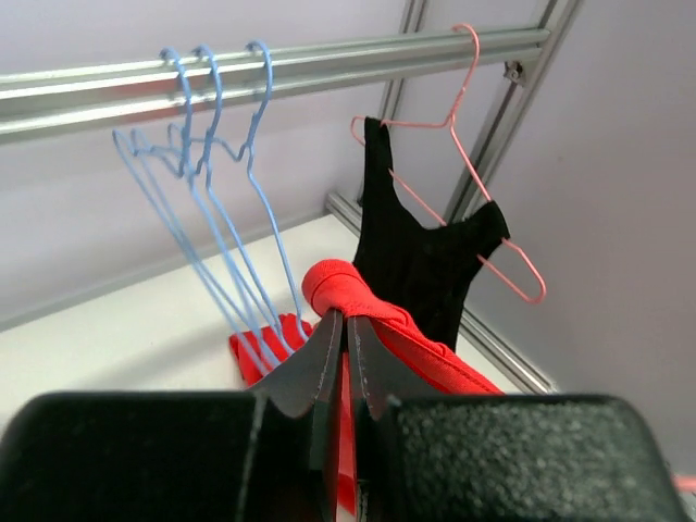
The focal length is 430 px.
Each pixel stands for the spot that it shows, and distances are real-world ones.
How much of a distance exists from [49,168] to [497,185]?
703 millimetres

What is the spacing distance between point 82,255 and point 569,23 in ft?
2.56

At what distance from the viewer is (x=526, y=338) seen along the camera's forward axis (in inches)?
33.29

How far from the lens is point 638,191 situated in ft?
1.95

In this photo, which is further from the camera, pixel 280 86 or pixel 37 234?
pixel 37 234

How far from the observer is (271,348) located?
718mm

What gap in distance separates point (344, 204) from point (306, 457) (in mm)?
947

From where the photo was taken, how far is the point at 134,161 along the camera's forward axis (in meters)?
0.65

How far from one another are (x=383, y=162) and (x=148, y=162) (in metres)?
0.36

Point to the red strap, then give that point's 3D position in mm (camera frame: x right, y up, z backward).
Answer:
[381, 315], at (10, -16, -142)

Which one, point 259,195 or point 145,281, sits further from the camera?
point 259,195

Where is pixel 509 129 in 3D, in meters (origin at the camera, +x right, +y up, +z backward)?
(0.228, 0.198, -0.609)

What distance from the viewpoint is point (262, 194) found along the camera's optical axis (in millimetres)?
845

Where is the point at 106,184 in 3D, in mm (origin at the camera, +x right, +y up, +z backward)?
(-371, 127, -641)

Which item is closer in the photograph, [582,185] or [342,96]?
[582,185]

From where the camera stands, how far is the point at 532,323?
82.1 cm

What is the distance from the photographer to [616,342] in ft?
2.31

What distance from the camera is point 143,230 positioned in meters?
0.74
